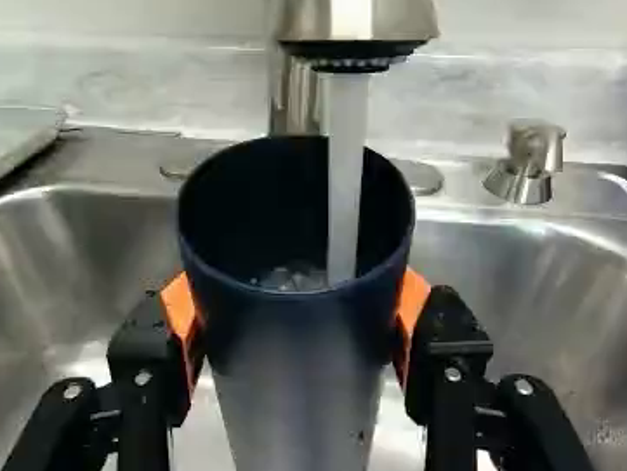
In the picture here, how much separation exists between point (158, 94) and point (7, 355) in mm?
287

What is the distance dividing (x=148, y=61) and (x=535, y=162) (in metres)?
0.379

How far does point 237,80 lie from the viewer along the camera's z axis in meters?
0.416

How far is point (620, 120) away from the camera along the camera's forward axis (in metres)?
0.396

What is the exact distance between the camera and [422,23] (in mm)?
112

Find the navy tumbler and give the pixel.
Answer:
(306, 409)

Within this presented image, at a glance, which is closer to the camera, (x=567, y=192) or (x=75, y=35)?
(x=567, y=192)

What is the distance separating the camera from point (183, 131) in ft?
1.458

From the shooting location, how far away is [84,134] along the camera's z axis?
0.433 meters

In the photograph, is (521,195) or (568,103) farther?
(568,103)

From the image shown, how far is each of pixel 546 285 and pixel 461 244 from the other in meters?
0.072

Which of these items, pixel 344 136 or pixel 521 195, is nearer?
pixel 344 136

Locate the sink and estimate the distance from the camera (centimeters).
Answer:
[608,409], 32.4 centimeters

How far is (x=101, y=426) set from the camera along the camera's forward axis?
11.8 centimetres

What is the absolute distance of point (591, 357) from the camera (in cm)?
33.5

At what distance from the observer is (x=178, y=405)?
13.9cm

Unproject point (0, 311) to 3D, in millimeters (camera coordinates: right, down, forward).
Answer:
(-271, 66, 354)

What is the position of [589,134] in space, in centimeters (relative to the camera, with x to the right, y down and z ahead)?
(26.8, -9.8, 40.6)

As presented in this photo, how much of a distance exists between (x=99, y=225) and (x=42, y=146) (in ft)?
0.356

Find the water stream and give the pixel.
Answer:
[344, 171]
